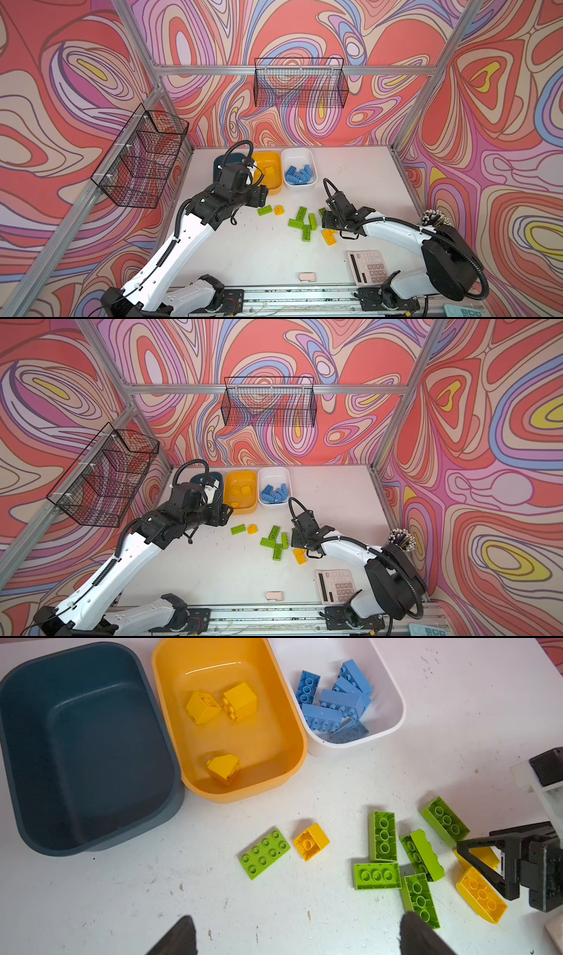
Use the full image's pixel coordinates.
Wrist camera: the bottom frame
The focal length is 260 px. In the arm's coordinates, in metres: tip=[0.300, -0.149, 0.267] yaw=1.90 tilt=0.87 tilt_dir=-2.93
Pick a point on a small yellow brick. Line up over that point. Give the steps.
Small yellow brick: pixel (311, 841)
Where the gripper would land: (264, 911)
Gap right in the image ≈ 0.059 m
Gap up in the image ≈ 0.079 m
Image right, in the arm's axes = (cos(yaw), sin(yaw)) = (cos(1.90), sin(1.90)) = (-0.323, 0.946)
Image up, in the arm's axes = (-sin(yaw), cos(yaw)) = (-0.946, -0.323)
Move = gap right × image right + gap up × image up = 0.059 × (-0.323, 0.946) + 0.079 × (-0.946, -0.323) = (-0.094, 0.030) m
Target = tip + move = (0.300, -0.149) + (-0.094, 0.030) = (0.206, -0.119) m
Length of the move = √((-0.094)² + 0.030²) = 0.099 m
Lined up to begin with (within 0.02 m)? 0.099 ≥ 0.02, so no
